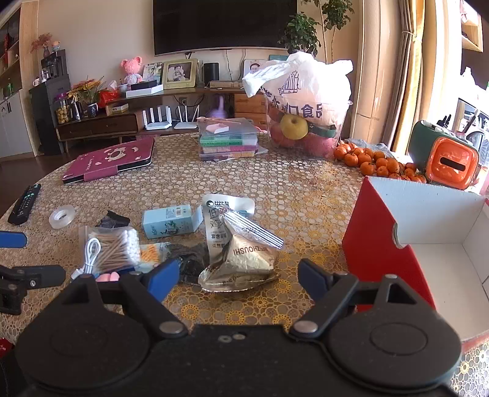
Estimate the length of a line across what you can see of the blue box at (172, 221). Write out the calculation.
True span ≈ 4.0 cm
Edge pixels: (170, 207), (174, 235)
Apparent span = √((174 - 170)² + (235 - 207)²) = 28 px
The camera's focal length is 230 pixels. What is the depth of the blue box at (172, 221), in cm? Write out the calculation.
Distance from the camera = focal length · true span / apparent span = 230 · 4.0 / 28 = 32.9 cm
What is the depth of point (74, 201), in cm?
38.9
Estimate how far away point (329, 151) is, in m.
0.52
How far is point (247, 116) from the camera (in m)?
1.56
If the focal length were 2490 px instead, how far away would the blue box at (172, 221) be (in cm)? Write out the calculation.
Distance from the camera = focal length · true span / apparent span = 2490 · 4.0 / 28 = 355.7 cm
